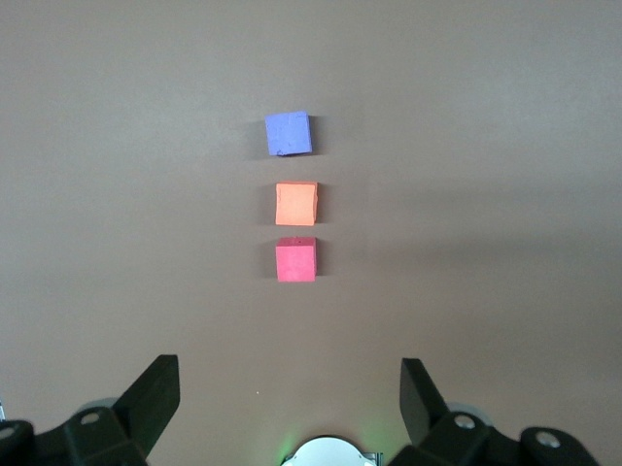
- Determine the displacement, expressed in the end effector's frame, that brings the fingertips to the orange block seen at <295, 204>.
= 1.8 cm left / 7.6 cm up / 42.3 cm forward
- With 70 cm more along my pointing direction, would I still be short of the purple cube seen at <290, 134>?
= no
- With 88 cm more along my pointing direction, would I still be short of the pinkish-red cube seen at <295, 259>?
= no
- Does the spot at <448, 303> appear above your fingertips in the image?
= yes
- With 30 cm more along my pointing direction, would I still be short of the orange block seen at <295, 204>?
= yes
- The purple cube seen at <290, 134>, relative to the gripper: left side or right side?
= left
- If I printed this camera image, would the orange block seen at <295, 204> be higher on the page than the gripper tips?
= yes
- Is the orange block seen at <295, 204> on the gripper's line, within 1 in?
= no
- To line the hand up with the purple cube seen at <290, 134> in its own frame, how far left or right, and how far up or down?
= 2.6 cm left / 17.9 cm up
